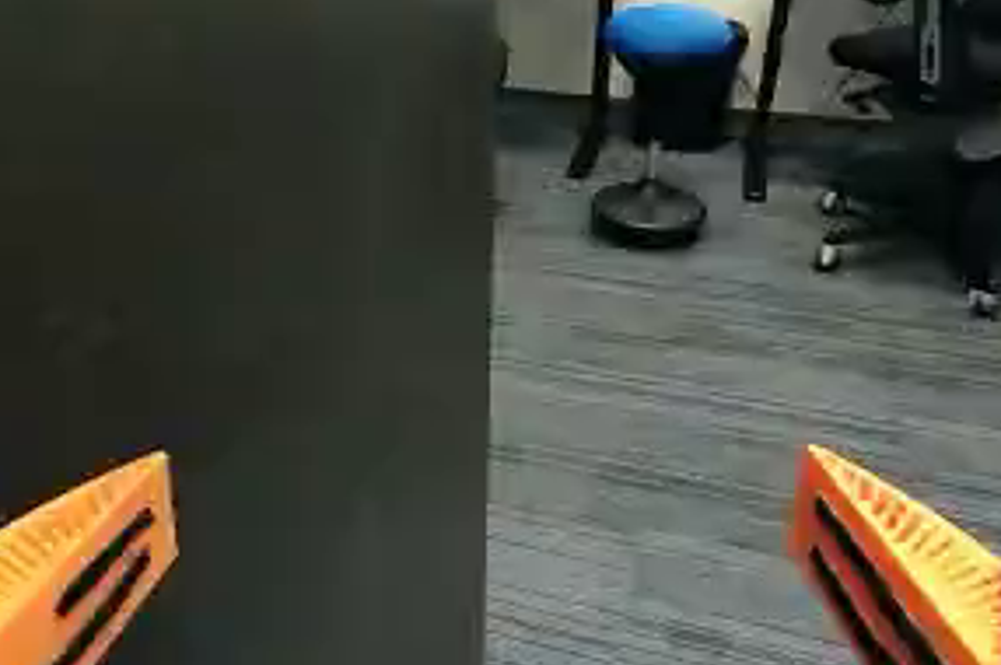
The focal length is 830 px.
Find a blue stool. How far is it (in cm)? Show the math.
Pixel: (677, 47)
Endpoints: (660, 245), (679, 4)
Apparent size = √((679 − 660)² + (245 − 4)²) = 242 px
True size ≈ 60.6 cm
Distance = focal length × true size / apparent size = 830 × 60.6 / 242 = 207.8 cm
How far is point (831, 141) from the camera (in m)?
2.919
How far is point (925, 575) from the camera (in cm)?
13.3
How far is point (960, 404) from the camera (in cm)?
163.8
